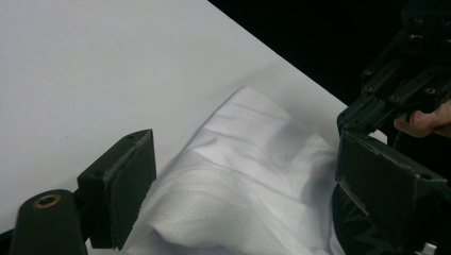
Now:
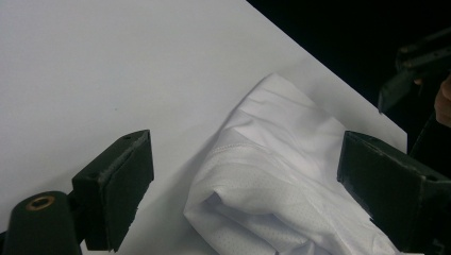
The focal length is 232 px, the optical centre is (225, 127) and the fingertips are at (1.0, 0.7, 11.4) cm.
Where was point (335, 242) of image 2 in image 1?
out of view
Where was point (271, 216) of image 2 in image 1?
[221, 247]
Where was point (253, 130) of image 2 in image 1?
[215, 149]
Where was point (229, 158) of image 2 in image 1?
[180, 185]
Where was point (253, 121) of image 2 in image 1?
[217, 139]
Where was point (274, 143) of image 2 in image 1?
[239, 161]
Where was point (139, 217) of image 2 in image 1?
out of view
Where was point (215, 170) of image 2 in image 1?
[162, 200]
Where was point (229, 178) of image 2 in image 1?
[174, 210]
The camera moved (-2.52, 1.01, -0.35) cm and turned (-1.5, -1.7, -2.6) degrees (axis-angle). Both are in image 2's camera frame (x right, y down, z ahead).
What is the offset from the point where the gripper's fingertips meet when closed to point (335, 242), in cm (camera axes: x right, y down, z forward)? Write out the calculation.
Match in image 1: out of view, so can't triangulate
Depth by eye ≈ 12.7 cm
Right of the camera = (x - centre x) · depth / focal length = (335 - 225) · 12.7 / 232 = 6.0 cm
Down from the camera = (y - centre y) · depth / focal length = (242 - 127) · 12.7 / 232 = 6.3 cm
From the fingertips = (right, down, depth) - fingertips = (6.0, 6.3, 12.7) - (1.0, 0.7, 11.4) = (5.0, 5.6, 1.3) cm
Is that point where the fingertips would close? no
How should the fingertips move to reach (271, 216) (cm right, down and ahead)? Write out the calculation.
Match in image 1: (221, 247)
Lens distortion: small
With the camera's turn undone = (221, 247) rotated by (1.5, 1.7, 2.6) degrees = (223, 239)
Shift in x = 223 - 271 = -48 px
Pixels from centre = 223 - 225 = -2 px
Depth = (focal length · move right - pixels from centre · move ahead) / shift = (232 · (-2.52) - (-2) · (-0.35)) / (-48) = (-584.64 - 0.7) / (-48) = -585.34 / (-48) = 12.2 cm
Right of the camera = (x - centre x) · depth / focal length = (271 - 225) · 12.2 / 232 = 2.4 cm
Down from the camera = (y - centre y) · depth / focal length = (216 - 127) · 12.2 / 232 = 4.7 cm
From the fingertips = (right, down, depth) - fingertips = (2.4, 4.7, 12.2) - (1.0, 0.7, 11.4) = (1.4, 4.0, 0.8) cm
Is that point where the fingertips would close? no
